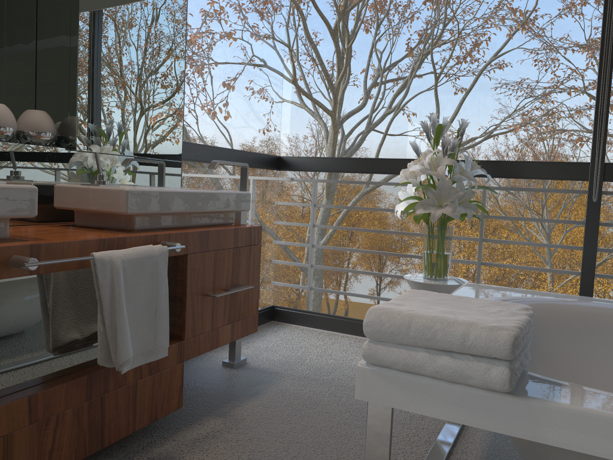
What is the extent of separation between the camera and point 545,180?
30441 millimetres

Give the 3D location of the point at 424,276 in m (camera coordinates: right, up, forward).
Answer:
(0.57, -0.25, 2.58)

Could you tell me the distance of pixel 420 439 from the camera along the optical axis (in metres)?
1.92

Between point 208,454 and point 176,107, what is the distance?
1.53m

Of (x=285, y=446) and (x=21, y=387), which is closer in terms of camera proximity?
(x=21, y=387)

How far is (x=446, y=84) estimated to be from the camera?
16.3 ft

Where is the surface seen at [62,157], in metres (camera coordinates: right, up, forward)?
(-0.90, 0.25, 1.96)

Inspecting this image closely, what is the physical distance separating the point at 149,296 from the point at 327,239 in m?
14.7

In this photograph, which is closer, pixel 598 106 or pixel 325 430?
pixel 325 430

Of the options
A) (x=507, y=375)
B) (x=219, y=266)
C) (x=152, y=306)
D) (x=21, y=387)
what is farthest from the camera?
(x=219, y=266)

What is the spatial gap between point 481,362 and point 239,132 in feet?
15.0

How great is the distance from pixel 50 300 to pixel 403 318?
0.99 metres

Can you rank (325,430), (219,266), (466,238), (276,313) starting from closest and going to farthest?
(325,430) < (219,266) < (276,313) < (466,238)

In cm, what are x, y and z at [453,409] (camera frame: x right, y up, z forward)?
(30, -38, 109)

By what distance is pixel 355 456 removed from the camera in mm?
1771

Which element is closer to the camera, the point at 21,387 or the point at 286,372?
the point at 21,387

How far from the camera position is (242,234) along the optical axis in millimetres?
2231

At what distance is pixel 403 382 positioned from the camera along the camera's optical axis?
113 cm

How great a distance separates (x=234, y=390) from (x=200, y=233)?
752mm

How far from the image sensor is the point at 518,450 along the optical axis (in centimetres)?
148

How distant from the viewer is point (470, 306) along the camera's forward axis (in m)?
1.23

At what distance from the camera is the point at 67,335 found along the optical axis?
1542 mm

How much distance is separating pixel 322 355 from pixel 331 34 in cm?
1371
